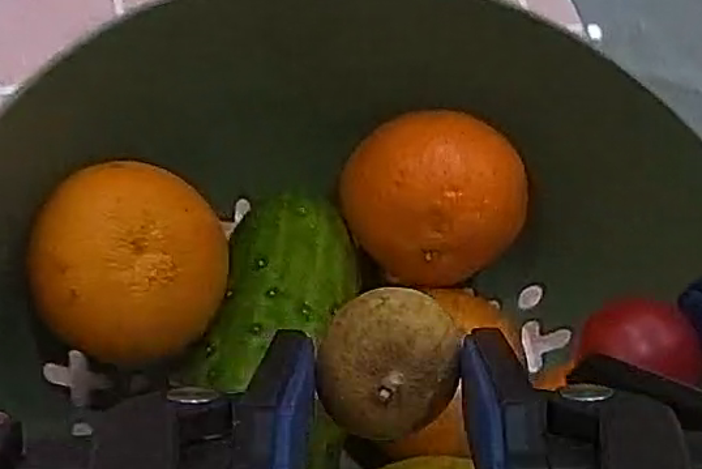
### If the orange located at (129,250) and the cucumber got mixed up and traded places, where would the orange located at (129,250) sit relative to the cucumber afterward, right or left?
Right

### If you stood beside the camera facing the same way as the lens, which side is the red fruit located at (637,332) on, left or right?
Right

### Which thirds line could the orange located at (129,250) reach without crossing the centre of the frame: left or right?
Left

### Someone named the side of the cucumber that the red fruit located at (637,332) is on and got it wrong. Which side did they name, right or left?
Left

